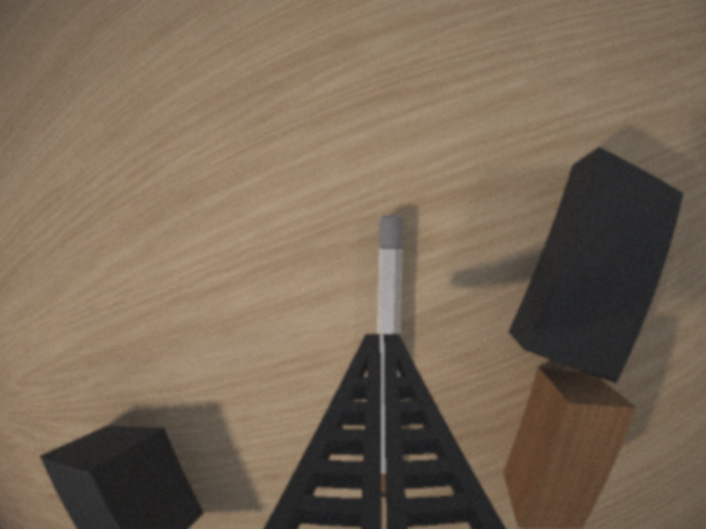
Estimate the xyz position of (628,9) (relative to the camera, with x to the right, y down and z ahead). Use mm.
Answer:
(124, -114, 103)

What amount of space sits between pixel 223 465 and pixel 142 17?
0.827 feet

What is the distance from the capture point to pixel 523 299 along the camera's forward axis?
0.393ft

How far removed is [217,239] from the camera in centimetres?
14.9

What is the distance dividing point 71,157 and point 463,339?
23.8 centimetres

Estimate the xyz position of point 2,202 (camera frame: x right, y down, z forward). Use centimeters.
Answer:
(-29.2, -3.8, 20.2)

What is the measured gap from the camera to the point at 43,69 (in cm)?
18.9

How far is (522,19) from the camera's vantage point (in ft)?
0.380

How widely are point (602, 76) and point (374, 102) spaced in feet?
0.317

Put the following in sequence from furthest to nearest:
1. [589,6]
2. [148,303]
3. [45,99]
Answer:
1. [45,99]
2. [148,303]
3. [589,6]

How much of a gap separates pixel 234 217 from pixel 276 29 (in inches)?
3.45

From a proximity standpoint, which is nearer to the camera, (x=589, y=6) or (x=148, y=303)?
(x=589, y=6)

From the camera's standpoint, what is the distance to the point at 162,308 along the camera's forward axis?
0.158 metres

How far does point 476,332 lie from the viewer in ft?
0.416

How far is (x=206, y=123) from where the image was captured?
0.489 feet

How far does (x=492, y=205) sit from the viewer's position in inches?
4.86
